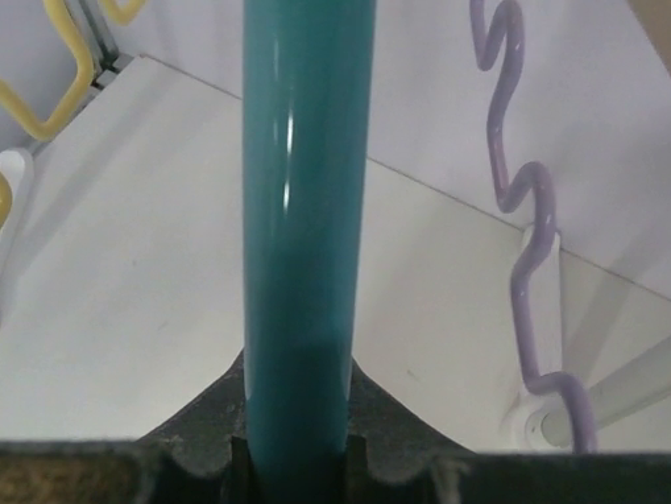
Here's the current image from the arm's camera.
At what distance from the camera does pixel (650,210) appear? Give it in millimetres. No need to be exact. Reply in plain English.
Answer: Measured from the camera, pixel (650,210) is 451 mm away.
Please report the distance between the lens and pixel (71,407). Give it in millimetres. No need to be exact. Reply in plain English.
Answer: From where the picture was taken, pixel (71,407) is about 463 mm away.
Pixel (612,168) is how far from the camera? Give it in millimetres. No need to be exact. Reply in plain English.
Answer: From where the picture was taken, pixel (612,168) is about 439 mm away.
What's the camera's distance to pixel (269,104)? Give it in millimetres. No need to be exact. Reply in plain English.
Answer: In this image, the depth of pixel (269,104) is roughly 61 mm.
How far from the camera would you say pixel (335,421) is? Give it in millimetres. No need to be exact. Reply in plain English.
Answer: The distance between the camera and pixel (335,421) comes out to 75 mm.
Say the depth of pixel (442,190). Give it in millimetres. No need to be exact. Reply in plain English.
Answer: Pixel (442,190) is at a depth of 564 mm.
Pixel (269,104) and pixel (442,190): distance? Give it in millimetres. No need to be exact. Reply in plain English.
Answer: A straight line from pixel (269,104) to pixel (442,190) would be 516 mm long.
